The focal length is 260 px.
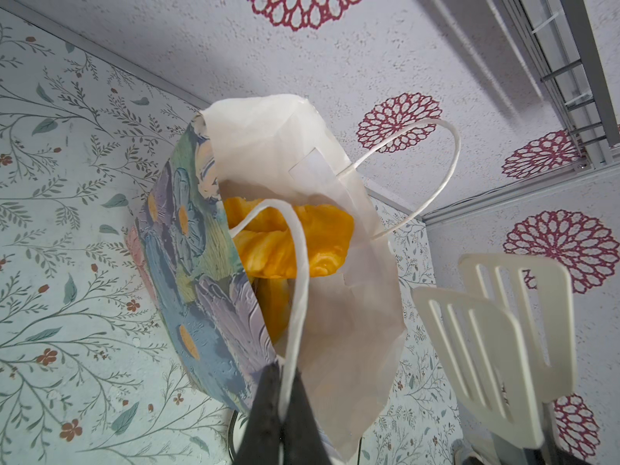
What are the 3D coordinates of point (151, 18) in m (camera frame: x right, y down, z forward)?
(-0.237, -0.300, 0.359)

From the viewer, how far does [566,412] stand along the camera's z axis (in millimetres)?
675

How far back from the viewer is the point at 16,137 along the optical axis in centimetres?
27.2

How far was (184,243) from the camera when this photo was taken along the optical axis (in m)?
0.18

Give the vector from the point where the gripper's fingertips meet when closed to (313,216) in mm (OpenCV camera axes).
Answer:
(13, -64, 144)

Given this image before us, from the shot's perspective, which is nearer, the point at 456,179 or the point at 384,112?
the point at 384,112

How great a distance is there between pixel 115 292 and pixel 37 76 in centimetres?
28.9

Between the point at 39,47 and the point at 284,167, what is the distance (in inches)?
15.25

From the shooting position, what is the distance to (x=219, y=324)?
0.17m

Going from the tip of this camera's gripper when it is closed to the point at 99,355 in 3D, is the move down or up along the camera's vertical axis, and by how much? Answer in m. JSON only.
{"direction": "down", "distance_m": 0.085}

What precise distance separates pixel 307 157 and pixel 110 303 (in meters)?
0.29

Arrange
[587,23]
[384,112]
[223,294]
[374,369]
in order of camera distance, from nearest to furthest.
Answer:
[223,294] < [374,369] < [587,23] < [384,112]

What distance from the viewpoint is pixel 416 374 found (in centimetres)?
68.2

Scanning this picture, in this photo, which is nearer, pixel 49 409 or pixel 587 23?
pixel 49 409

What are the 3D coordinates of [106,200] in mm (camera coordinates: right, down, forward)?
(-275, -41, 321)

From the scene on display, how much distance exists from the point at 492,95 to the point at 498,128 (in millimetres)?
109

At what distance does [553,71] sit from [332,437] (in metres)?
0.55

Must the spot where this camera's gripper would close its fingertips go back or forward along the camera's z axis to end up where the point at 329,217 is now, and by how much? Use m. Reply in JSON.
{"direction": "forward", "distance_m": 0.143}

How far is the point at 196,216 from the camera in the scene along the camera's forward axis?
0.16 m

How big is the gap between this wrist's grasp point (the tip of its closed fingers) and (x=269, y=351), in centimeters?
4.8

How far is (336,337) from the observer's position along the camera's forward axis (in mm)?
260

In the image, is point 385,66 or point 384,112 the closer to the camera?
point 385,66

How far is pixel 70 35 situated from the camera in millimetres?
342

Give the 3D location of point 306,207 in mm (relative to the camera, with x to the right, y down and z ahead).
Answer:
(-6, -23, 247)

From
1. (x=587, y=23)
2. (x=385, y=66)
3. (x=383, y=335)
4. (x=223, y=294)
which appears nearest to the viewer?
(x=223, y=294)

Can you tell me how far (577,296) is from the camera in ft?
2.31
